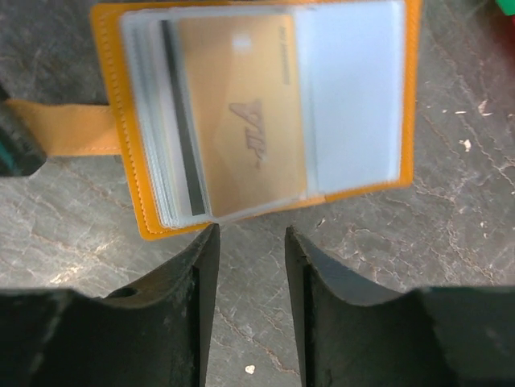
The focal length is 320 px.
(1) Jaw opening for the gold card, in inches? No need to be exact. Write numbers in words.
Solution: Two inches
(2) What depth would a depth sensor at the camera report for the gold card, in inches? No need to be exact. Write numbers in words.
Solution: Five inches
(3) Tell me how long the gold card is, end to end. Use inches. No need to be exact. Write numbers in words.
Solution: Three inches
